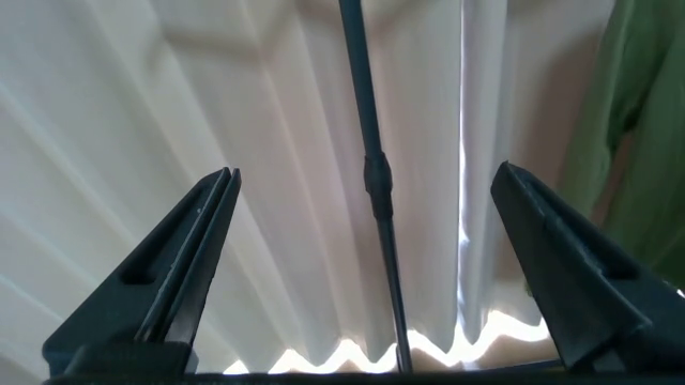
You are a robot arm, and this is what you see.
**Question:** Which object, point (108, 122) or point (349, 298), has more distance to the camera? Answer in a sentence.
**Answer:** It's point (349, 298).

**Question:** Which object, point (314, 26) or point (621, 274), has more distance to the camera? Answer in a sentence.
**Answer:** It's point (314, 26).

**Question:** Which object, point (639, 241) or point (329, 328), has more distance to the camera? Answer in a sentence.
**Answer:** It's point (329, 328).

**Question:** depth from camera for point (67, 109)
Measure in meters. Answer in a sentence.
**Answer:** Point (67, 109) sits about 0.500 metres away.

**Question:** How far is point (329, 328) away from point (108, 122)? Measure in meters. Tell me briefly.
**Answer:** 0.718 metres

